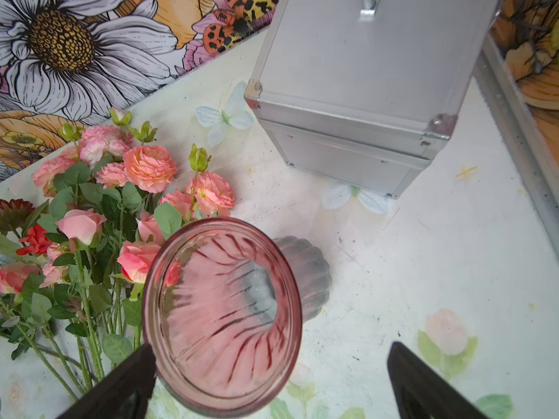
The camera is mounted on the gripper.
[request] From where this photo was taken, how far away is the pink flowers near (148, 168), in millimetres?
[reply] 338 millimetres
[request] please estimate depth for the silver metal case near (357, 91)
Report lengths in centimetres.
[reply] 17.7 centimetres
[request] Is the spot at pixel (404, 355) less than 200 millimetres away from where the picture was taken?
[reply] yes
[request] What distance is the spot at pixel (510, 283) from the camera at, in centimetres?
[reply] 26.4 centimetres
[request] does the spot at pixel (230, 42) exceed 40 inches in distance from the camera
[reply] no
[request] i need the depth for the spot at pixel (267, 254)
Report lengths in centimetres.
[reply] 12.5 centimetres
